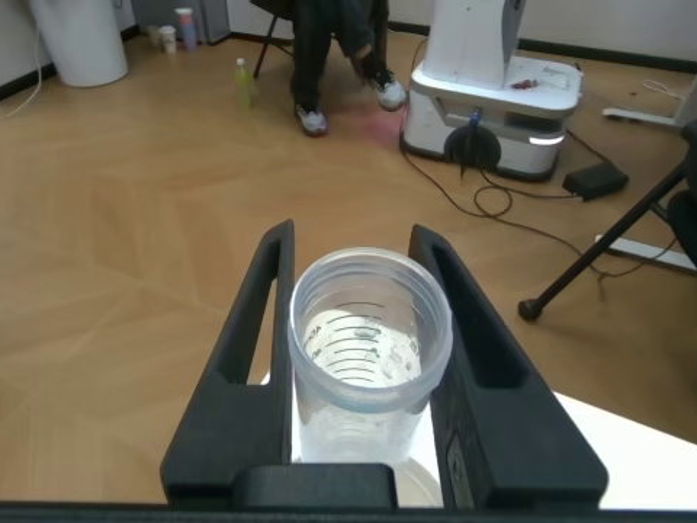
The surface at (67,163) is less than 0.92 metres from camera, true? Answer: Nope
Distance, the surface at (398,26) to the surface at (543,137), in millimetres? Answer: Roughly 1654 millimetres
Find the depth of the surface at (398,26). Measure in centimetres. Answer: Roughly 290 centimetres
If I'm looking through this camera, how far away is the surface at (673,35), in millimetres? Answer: Roughly 2544 millimetres
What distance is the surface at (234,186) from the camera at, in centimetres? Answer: Roughly 167 centimetres
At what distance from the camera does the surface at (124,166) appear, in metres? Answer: Roughly 1.74 metres
